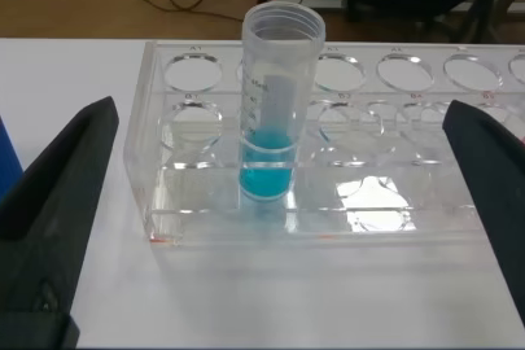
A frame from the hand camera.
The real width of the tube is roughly 2.7 centimeters.
